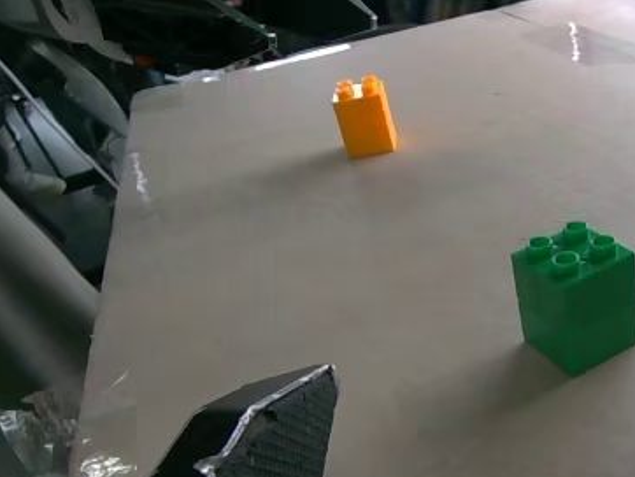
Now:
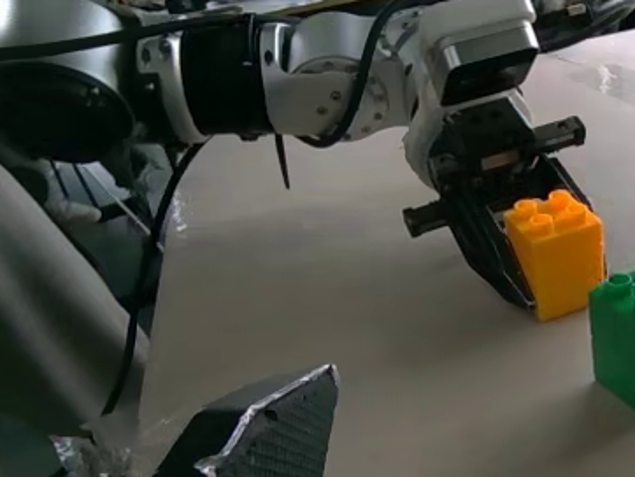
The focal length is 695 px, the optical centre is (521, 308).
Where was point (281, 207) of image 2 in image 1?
[233, 176]
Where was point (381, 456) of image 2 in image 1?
hidden
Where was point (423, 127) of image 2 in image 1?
moved
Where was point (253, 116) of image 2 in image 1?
moved
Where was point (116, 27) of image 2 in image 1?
moved
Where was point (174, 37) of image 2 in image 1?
moved
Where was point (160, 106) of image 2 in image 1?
moved
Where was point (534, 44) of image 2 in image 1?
moved
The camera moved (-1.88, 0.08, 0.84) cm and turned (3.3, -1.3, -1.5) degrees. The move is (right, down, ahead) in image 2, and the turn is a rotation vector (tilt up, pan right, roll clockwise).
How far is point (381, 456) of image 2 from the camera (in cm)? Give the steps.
Match in image 1: hidden, so can't triangulate
Estimated depth ≈ 22.5 cm
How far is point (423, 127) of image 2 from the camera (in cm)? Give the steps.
Match in image 1: it moved, so can't triangulate
Estimated depth ≈ 32.3 cm
